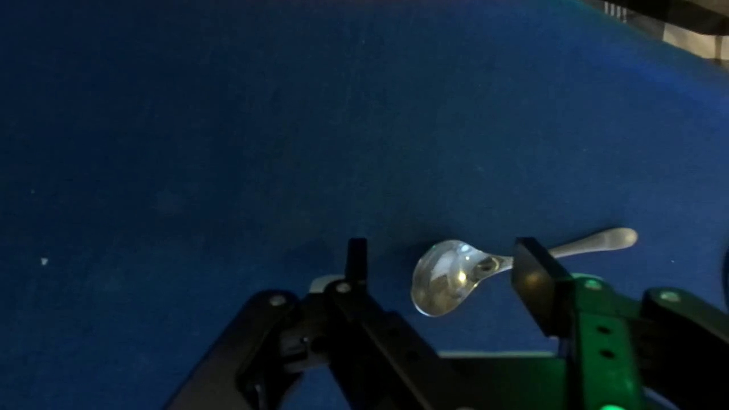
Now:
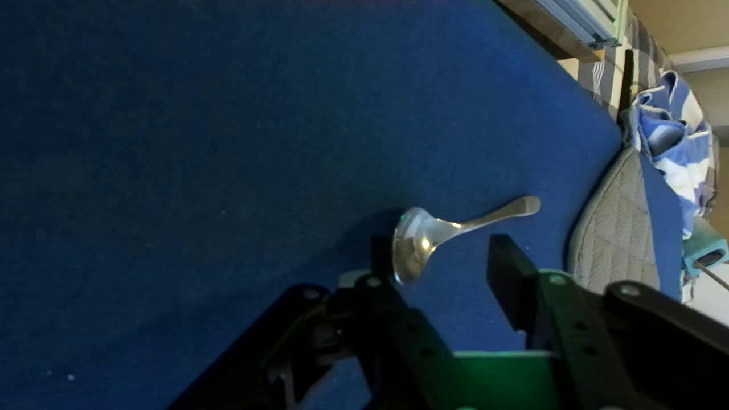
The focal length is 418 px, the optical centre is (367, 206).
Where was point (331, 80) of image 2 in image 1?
[469, 130]
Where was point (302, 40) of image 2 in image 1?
[446, 105]
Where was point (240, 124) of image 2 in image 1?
[401, 174]
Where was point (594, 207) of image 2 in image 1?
out of view
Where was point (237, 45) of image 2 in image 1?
[399, 119]
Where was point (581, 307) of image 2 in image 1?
on the gripper
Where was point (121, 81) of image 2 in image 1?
[331, 157]
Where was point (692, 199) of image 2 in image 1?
out of view
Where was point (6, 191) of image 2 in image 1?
[276, 229]
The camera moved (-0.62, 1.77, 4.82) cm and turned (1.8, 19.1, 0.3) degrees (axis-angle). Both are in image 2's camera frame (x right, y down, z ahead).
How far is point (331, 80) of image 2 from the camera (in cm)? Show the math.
Match in image 1: (469, 130)
Lens distortion: small
Corrected for the turn = (469, 130) rotated by (-1.8, -19.1, -0.3) degrees = (327, 145)
Shift in y = 145 - 80 = 65 px
Pixels from centre = 145 - 206 = -61 px
Depth = (focal length · move down - pixels from centre · move ahead) / shift = (418 · 1.77 - (-61) · 4.82) / 65 = (739.86 - (-294.02)) / 65 = 1033.88 / 65 = 15.9 cm
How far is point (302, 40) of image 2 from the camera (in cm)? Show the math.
Match in image 1: (446, 105)
Lens distortion: small
Corrected for the turn = (446, 105) rotated by (-1.8, -19.1, -0.3) degrees = (305, 119)
Shift in y = 119 - 40 = 79 px
Pixels from centre = 119 - 206 = -87 px
Depth = (focal length · move down - pixels from centre · move ahead) / shift = (418 · 1.77 - (-87) · 4.82) / 79 = (739.86 - (-419.34)) / 79 = 1159.2 / 79 = 14.7 cm
